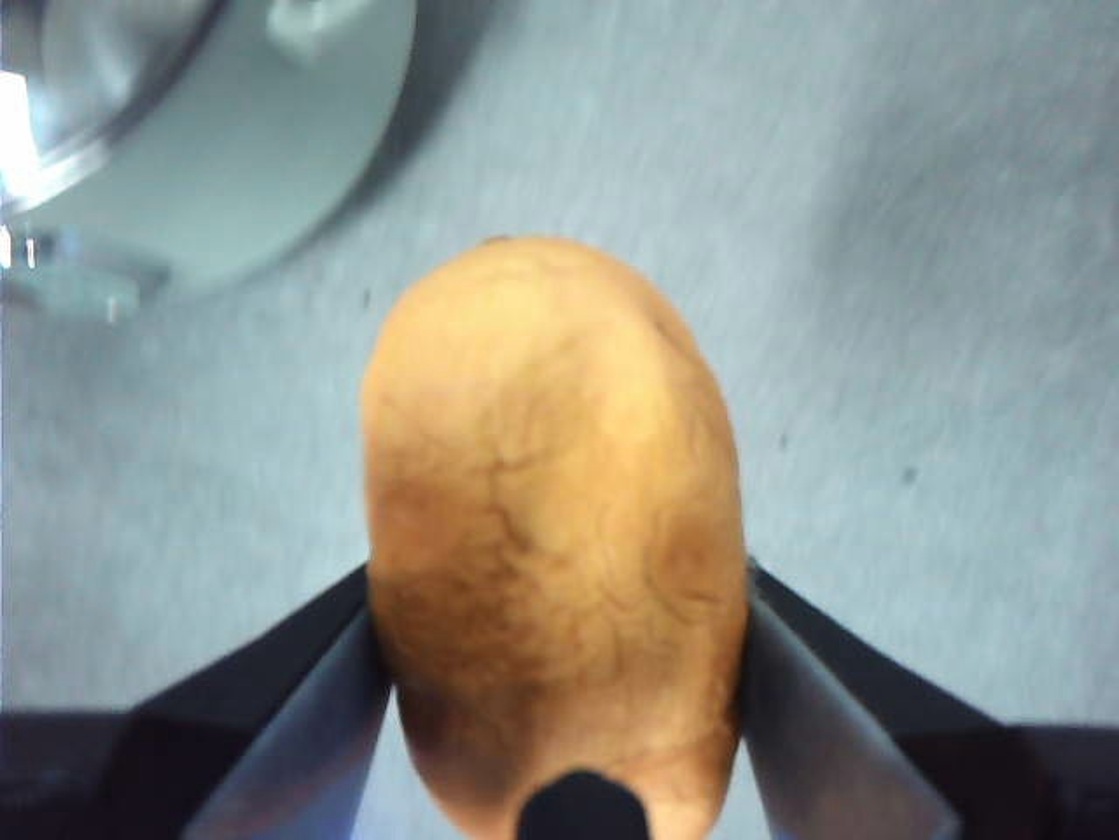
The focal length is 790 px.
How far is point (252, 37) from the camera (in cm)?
23.4
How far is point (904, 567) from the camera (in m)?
0.336
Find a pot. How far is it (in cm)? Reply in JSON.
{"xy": [264, 142], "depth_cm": 26.6}
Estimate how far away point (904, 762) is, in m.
0.077
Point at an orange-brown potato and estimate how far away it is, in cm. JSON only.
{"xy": [551, 527], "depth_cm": 9.0}
